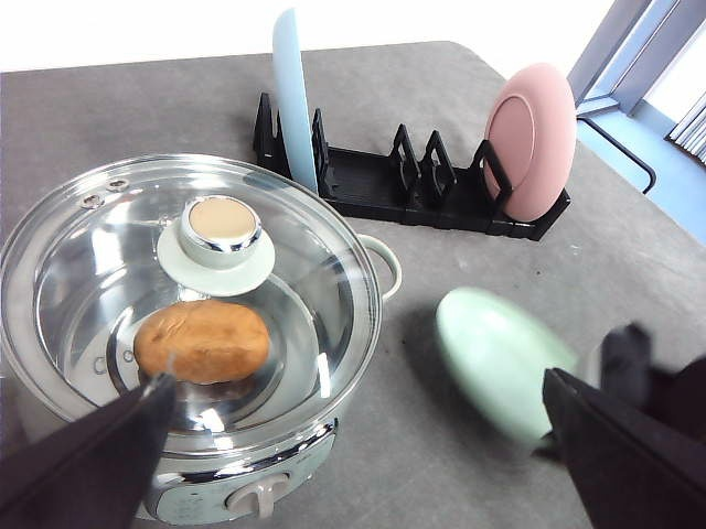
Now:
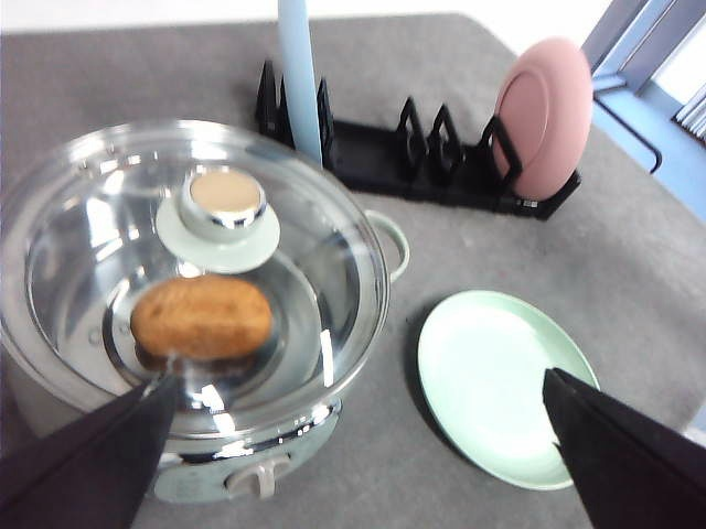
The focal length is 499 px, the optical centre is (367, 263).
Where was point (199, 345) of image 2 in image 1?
[199, 368]
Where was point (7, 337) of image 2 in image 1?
[17, 363]
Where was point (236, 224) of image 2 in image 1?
[233, 249]
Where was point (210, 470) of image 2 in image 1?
[211, 489]
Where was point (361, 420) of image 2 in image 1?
[359, 440]
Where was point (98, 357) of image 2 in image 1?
[103, 384]
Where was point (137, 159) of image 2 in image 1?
[139, 190]
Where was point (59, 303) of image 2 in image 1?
[64, 330]
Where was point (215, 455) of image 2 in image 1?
[216, 474]
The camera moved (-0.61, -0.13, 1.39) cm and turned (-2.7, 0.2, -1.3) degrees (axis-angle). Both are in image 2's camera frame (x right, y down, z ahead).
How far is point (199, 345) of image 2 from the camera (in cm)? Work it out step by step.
Match in image 1: (199, 368)
Lens distortion: small
With the camera's turn undone = (199, 368) rotated by (2.7, -0.2, 1.3) degrees = (196, 340)
Shift in y = 340 − 345 = -5 px, too small to triangulate
Estimated depth ≈ 34.6 cm
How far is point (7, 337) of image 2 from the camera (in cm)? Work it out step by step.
Match in image 1: (17, 363)
Lens distortion: small
With the camera's turn undone = (17, 363) rotated by (2.7, -0.2, 1.3) degrees = (15, 331)
Shift in x = 15 − 7 = 8 px, too small to triangulate
Estimated depth ≈ 25.8 cm
